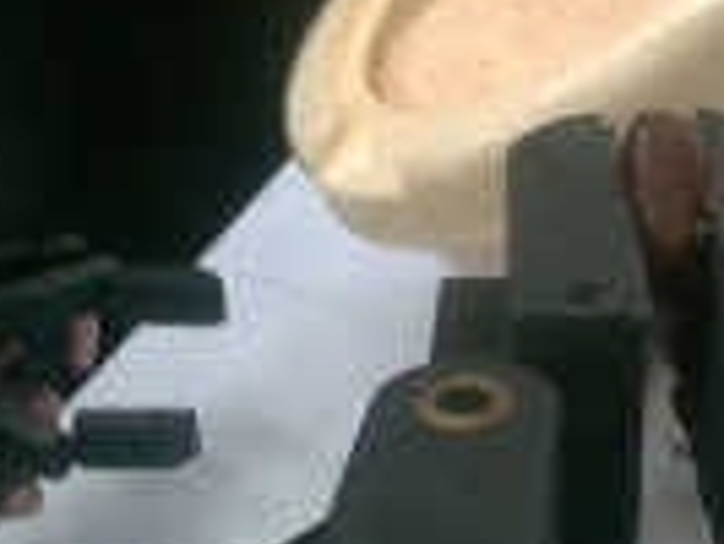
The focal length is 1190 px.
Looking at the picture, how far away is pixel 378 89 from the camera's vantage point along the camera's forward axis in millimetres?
329

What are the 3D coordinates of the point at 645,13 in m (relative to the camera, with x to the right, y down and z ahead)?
(0.058, -0.053, 0.234)

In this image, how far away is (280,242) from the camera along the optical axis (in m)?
0.652

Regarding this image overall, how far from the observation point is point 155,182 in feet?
4.570

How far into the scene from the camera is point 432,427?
0.070 metres

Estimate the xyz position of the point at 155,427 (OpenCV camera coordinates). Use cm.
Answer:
(-6.8, 5.1, 42.5)

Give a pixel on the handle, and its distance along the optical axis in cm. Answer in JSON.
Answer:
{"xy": [655, 193], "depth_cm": 9.9}

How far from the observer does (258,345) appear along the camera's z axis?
1.938 feet

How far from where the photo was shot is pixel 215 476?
53.8 cm

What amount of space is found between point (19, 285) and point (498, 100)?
27.9cm

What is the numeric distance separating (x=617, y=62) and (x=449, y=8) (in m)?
0.123

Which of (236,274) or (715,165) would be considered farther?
(236,274)

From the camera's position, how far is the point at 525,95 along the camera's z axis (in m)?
0.243

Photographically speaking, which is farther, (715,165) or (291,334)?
(291,334)

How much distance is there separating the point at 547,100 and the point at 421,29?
11.6 cm

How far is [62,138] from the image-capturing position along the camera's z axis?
1336 mm

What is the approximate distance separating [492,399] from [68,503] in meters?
0.564

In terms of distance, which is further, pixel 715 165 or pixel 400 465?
pixel 715 165
